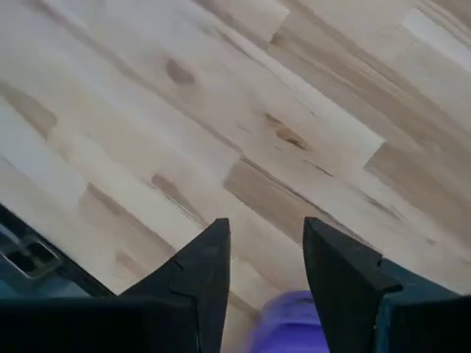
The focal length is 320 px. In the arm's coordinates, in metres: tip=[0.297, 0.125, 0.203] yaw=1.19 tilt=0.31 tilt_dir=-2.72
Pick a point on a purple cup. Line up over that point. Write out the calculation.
Purple cup: at (289, 319)
Going straight down, the gripper lands at: (301, 165)
Error right in the picture ≈ -0.003 m
Error up in the picture ≈ -0.122 m
Picture right, in the arm's axes = (cos(yaw), sin(yaw)) = (cos(1.19), sin(1.19)) = (0.372, 0.928)
Picture up, in the arm's axes = (-sin(yaw), cos(yaw)) = (-0.928, 0.372)
Move = error right × picture right + error up × picture up = -0.003 × (0.372, 0.928) + (-0.122) × (-0.928, 0.372) = (0.112, -0.048) m
Goal = tip + move = (0.297, 0.125) + (0.112, -0.048) = (0.409, 0.077) m
Length of the move = √(0.112² + (-0.048)²) = 0.122 m
Already lined up (within 0.02 m)? 0.122 ≥ 0.02, so no
